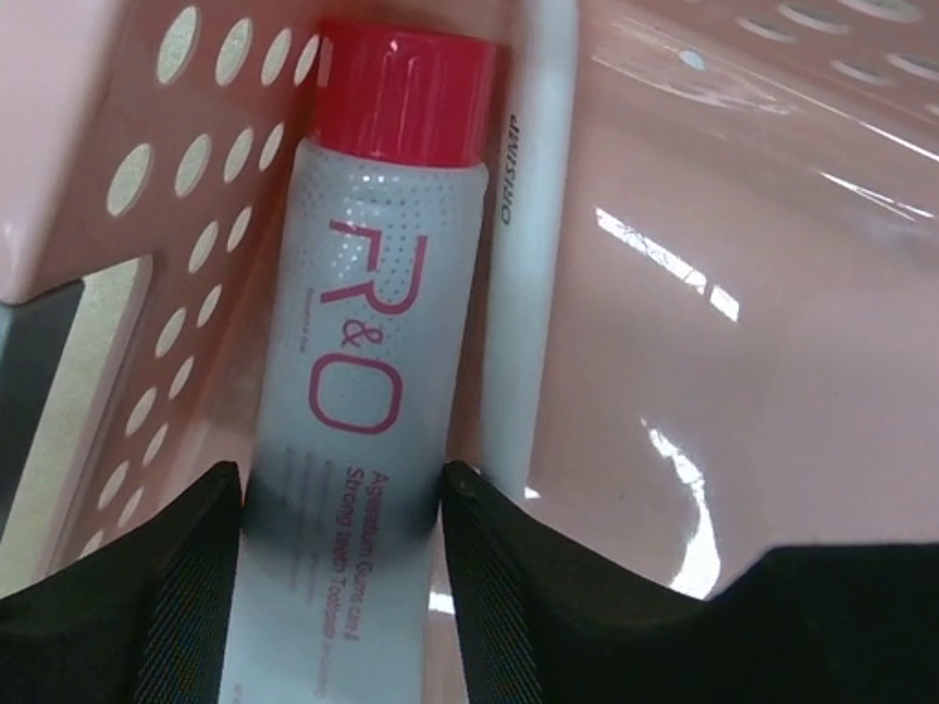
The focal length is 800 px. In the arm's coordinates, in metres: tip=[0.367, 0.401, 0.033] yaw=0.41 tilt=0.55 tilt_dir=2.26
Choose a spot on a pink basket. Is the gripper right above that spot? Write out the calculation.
Pink basket: pixel (835, 372)
Spot straight below the gripper: (341, 469)
Error right in the picture ≈ 0.088 m
Error up in the picture ≈ 0.019 m
Picture right, in the arm's axes = (cos(yaw), sin(yaw)) = (cos(0.41), sin(0.41)) = (0.917, 0.399)
Picture up, in the arm's axes = (-sin(yaw), cos(yaw)) = (-0.399, 0.917)
Move = error right × picture right + error up × picture up = 0.088 × (0.917, 0.399) + 0.019 × (-0.399, 0.917) = (0.073, 0.053) m
Goal = tip + move = (0.367, 0.401) + (0.073, 0.053) = (0.440, 0.454) m
Length of the move = √(0.073² + 0.053²) = 0.090 m
Lined up (within 0.02 m)? 0.090 ≥ 0.02, so no
